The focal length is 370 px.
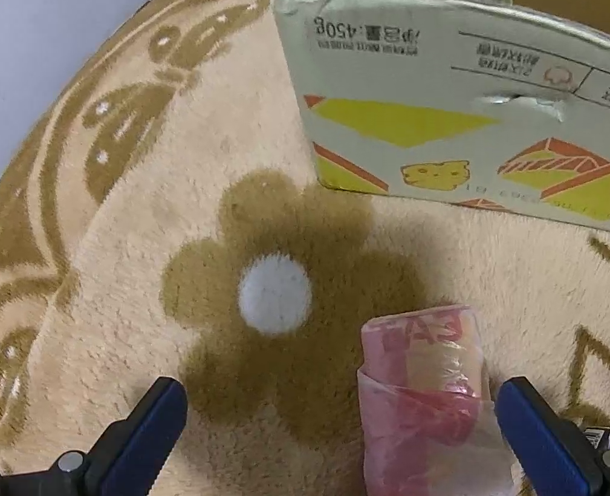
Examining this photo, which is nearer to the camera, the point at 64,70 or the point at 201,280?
the point at 201,280

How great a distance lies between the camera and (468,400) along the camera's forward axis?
114 mm

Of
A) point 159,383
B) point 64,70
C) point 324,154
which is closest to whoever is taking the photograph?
point 159,383

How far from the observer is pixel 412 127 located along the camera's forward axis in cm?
11.4

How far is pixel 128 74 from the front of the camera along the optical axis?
0.813 feet

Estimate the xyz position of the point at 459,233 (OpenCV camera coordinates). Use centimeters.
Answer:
(6.9, -0.7, 15.8)

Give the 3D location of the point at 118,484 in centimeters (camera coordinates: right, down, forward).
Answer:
(-4.3, 5.1, 6.3)

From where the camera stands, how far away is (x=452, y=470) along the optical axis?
0.11 m

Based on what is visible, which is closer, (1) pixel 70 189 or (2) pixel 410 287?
(2) pixel 410 287

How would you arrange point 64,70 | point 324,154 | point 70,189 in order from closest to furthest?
point 324,154 < point 70,189 < point 64,70

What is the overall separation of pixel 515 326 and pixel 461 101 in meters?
0.10

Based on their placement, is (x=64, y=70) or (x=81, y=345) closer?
(x=81, y=345)

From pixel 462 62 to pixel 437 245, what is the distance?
9.3 cm

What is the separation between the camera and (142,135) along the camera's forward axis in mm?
221

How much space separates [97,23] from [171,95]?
0.97 m

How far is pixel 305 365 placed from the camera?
0.480 feet

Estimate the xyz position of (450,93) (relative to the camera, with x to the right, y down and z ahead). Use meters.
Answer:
(0.039, -0.044, 0.092)

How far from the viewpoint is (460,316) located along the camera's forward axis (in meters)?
0.13

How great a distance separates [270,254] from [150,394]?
0.09 metres

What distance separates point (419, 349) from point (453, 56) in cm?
9.8

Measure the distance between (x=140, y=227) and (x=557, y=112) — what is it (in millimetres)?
188

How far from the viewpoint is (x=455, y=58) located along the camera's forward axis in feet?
0.26

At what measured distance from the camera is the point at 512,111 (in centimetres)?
9.1
